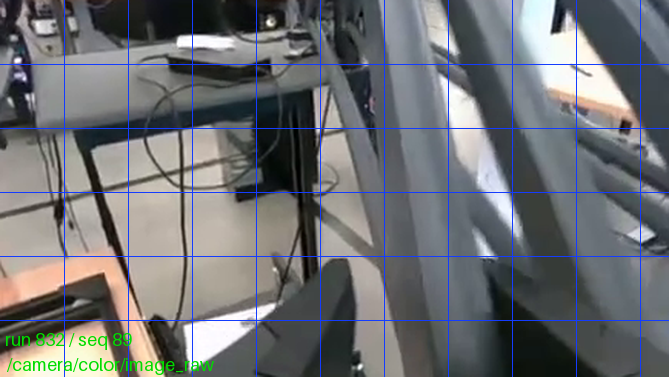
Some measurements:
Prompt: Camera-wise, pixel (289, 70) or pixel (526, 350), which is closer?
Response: pixel (526, 350)

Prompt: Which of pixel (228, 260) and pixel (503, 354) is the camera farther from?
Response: pixel (228, 260)

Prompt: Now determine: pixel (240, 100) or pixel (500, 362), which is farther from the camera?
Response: pixel (240, 100)

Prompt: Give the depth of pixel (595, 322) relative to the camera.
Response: 72 millimeters

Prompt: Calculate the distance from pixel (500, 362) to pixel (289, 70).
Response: 908 millimeters

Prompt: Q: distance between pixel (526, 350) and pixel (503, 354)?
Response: 9 millimeters

